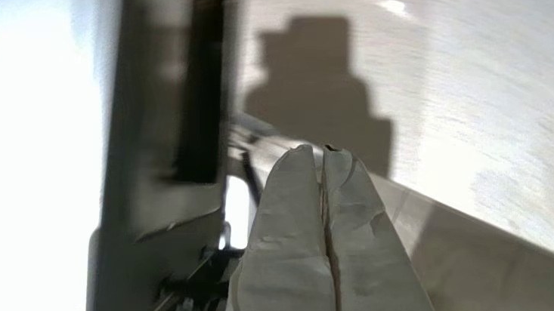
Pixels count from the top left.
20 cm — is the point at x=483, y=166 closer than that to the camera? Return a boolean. false
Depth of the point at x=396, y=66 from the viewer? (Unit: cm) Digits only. 39.7
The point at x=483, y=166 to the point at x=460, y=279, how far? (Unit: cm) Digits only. 9.6
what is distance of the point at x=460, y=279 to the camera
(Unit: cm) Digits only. 39.7
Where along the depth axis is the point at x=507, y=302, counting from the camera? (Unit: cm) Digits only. 39.6
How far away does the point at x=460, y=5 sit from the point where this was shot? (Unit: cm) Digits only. 39.9
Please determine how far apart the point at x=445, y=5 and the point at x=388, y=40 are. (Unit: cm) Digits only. 5.4
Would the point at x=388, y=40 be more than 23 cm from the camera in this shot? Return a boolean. true
